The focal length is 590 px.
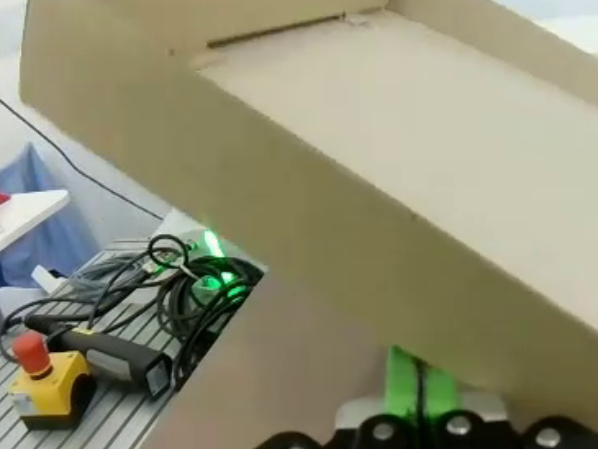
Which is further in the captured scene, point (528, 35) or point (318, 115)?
point (528, 35)

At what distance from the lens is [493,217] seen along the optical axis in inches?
8.23

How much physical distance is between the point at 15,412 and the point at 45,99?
25.43 inches

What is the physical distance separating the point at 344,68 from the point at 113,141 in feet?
0.560

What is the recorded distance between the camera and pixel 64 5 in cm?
12.3

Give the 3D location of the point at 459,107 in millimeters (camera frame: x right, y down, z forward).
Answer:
(80, -58, 286)

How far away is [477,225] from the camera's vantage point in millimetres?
201

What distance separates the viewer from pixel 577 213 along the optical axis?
0.233 metres

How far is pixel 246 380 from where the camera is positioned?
43.2 cm

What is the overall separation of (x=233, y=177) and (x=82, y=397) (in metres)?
0.607

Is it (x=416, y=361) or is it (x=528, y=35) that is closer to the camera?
(x=416, y=361)

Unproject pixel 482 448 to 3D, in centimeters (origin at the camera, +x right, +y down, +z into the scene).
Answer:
(3.0, 3.9, 9.4)

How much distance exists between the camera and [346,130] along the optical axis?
23.1 centimetres

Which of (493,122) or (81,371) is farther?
(81,371)

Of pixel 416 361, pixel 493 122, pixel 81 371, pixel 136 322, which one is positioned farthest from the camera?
pixel 136 322

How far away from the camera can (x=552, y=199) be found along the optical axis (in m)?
0.236

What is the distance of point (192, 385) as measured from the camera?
44.0cm

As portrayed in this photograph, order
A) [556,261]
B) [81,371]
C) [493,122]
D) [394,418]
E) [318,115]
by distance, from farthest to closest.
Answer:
[81,371], [493,122], [318,115], [556,261], [394,418]

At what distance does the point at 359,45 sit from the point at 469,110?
72 millimetres

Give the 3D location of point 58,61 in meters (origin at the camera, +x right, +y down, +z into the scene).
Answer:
(-0.059, -0.038, 0.131)

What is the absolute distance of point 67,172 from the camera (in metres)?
2.159

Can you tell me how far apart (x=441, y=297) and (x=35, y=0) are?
0.378ft

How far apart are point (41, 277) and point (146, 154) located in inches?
58.61
